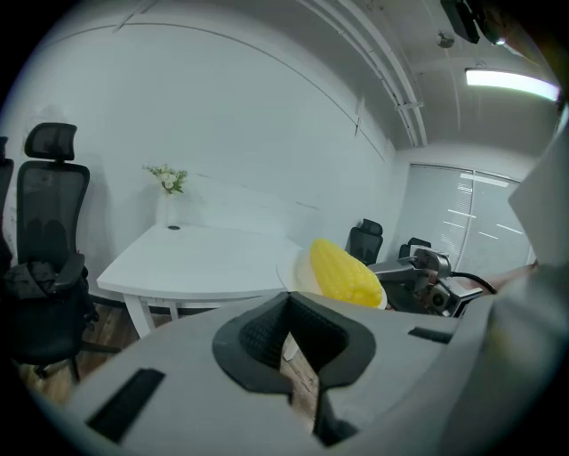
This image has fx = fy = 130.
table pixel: (205, 259)
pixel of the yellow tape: Can't see any yellow tape
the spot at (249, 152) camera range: 82.2 cm
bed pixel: No bed visible
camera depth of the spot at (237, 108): 69.0 cm
